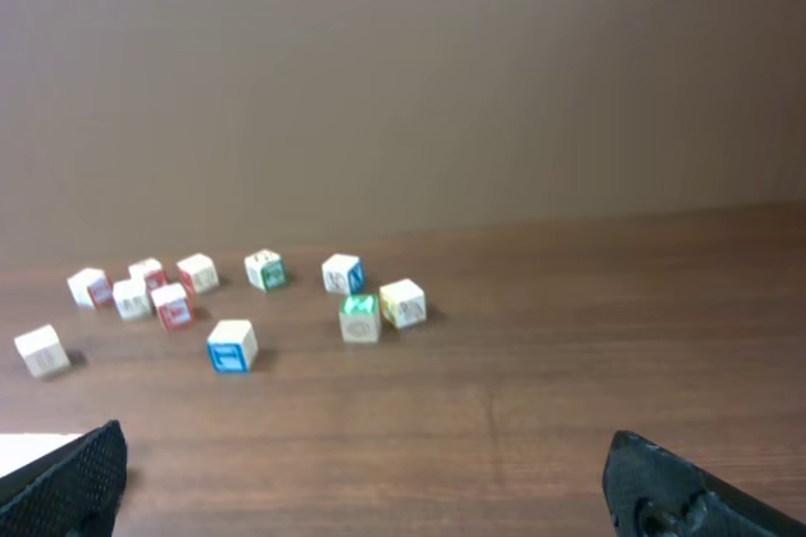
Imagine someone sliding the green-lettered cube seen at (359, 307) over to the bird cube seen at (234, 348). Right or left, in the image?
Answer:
Left.
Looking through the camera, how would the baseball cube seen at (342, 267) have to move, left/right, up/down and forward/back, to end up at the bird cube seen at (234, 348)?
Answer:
Left 8.4 cm / down 6.7 cm / back 9.9 cm.
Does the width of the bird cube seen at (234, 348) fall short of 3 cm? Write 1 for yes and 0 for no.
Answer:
0
